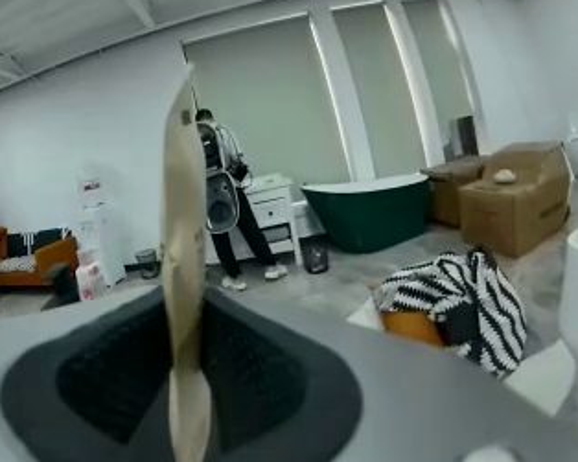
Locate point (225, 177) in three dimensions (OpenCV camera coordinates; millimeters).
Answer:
(-470, -396, 2060)

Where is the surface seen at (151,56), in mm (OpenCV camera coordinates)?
(-1513, -2025, 2518)

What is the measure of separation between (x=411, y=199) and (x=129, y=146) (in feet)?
10.034

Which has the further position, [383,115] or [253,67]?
[383,115]

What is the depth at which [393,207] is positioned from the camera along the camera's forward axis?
2.709m

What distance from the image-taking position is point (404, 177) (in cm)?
304.0

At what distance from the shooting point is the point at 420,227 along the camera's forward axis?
2.929 m

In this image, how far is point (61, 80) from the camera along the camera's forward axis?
2.310 meters

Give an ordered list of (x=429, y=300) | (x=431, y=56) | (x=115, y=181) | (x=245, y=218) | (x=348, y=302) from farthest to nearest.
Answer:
1. (x=431, y=56)
2. (x=115, y=181)
3. (x=245, y=218)
4. (x=348, y=302)
5. (x=429, y=300)

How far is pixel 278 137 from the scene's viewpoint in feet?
10.209

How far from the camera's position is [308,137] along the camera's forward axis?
10.432ft

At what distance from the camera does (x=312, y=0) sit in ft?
8.886

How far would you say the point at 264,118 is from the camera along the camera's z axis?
9.938ft

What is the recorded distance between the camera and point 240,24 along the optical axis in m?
2.652

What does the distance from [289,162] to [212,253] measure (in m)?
1.369

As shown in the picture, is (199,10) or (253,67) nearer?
(199,10)

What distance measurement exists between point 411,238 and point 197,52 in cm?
310.4

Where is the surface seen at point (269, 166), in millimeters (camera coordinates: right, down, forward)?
(-201, -725, 3165)

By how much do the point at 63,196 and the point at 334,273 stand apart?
3202 millimetres

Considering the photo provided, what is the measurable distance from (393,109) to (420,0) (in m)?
1.629

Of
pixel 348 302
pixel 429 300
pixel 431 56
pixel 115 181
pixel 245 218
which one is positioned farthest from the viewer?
pixel 431 56

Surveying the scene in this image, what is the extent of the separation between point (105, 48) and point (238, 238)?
9.227 feet

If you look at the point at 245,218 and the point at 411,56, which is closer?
the point at 245,218
